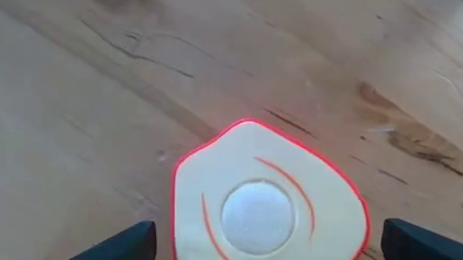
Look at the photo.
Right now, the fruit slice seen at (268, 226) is 0.013 meters from the gripper tips.
